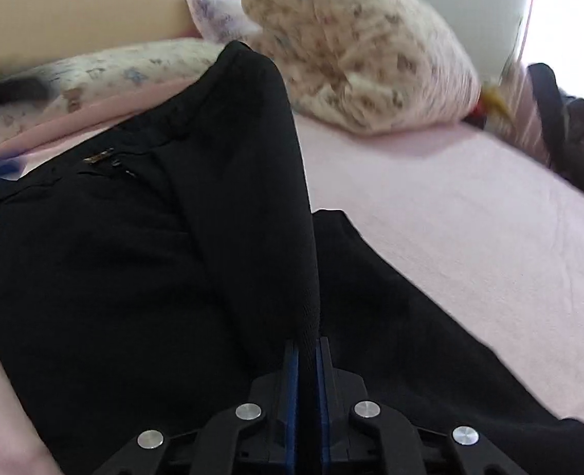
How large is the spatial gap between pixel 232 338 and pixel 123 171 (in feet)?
0.741

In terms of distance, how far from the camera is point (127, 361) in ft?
0.456

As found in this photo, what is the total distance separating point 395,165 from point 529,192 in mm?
341

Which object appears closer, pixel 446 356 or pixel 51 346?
pixel 51 346

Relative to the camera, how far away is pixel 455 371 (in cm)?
15.8

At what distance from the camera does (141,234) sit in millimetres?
215

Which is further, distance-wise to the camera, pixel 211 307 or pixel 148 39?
pixel 148 39

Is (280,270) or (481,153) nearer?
(280,270)

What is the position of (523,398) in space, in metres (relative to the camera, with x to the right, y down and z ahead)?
(0.147, 0.098, 0.143)

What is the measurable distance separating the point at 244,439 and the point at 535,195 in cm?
70.9

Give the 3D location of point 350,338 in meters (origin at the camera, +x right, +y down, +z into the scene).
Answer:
(0.034, 0.058, 0.176)

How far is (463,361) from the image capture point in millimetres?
162

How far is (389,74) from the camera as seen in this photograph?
455 mm

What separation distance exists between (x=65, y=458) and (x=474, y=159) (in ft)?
2.537

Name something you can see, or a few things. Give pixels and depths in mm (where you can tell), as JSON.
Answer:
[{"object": "raised ridge", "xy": [276, 179]}, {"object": "pants", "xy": [111, 264], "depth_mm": 190}, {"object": "pink sheet", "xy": [513, 242], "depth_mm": 339}, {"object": "bundled quilt", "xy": [358, 57], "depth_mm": 482}]

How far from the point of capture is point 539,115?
116.5 cm

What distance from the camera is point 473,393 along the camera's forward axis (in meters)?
0.146

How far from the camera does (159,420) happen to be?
12.0 centimetres
